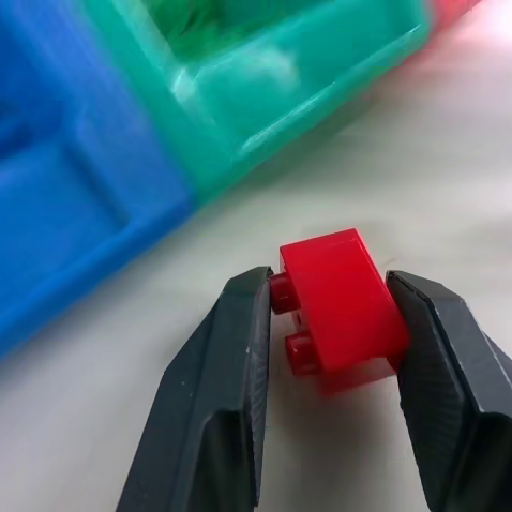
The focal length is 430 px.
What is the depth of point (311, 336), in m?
0.082
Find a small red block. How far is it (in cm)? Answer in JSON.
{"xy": [343, 310], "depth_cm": 8.4}
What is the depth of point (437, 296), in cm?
7.7
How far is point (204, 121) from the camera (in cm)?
8.8
